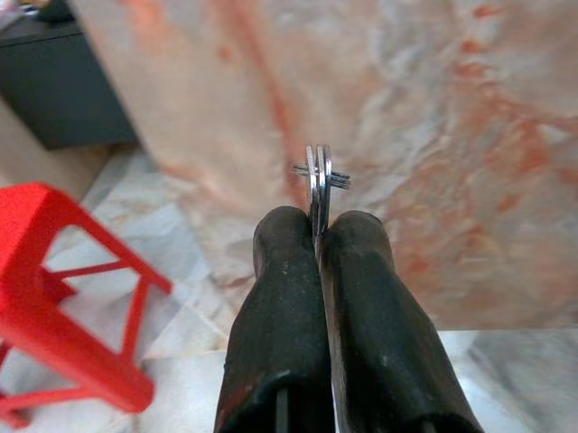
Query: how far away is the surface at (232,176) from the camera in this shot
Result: 377 mm
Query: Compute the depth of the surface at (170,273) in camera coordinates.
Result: 1050 mm
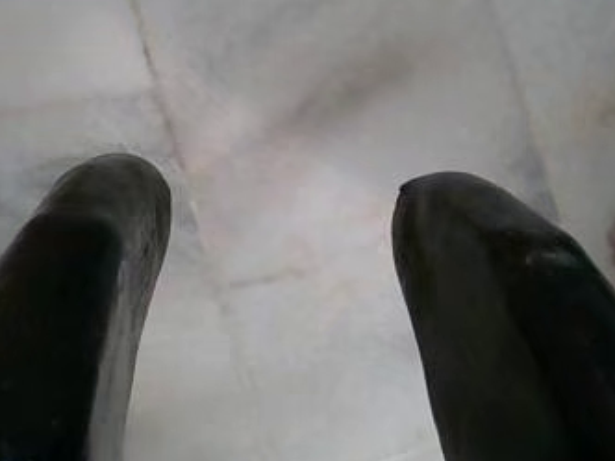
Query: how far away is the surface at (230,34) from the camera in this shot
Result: 674 mm
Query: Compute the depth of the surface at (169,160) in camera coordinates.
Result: 666 mm
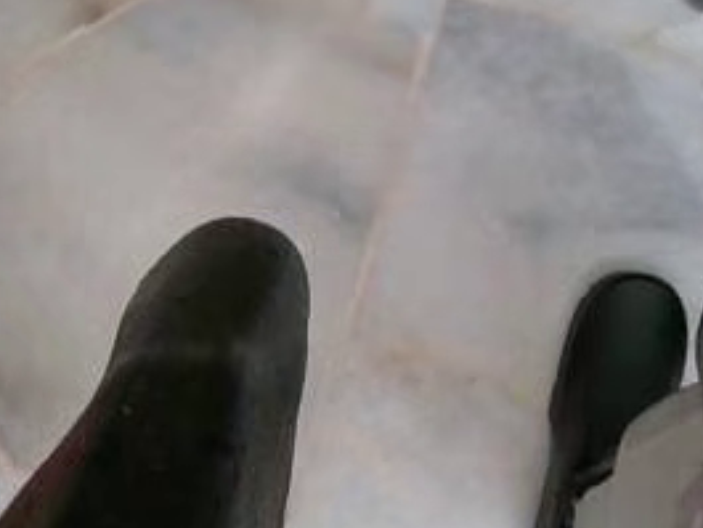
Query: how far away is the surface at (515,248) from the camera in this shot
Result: 639 mm
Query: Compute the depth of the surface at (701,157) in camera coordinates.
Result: 625 mm
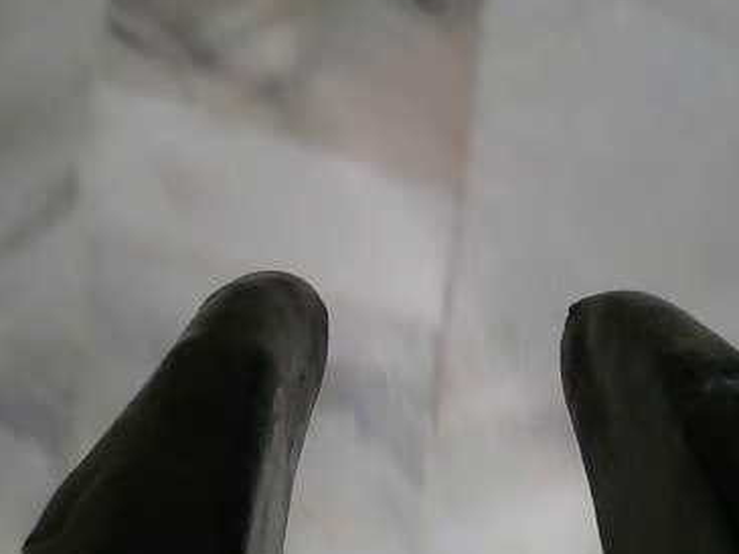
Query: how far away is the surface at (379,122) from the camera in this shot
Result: 690 mm
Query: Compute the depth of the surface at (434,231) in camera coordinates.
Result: 688 mm
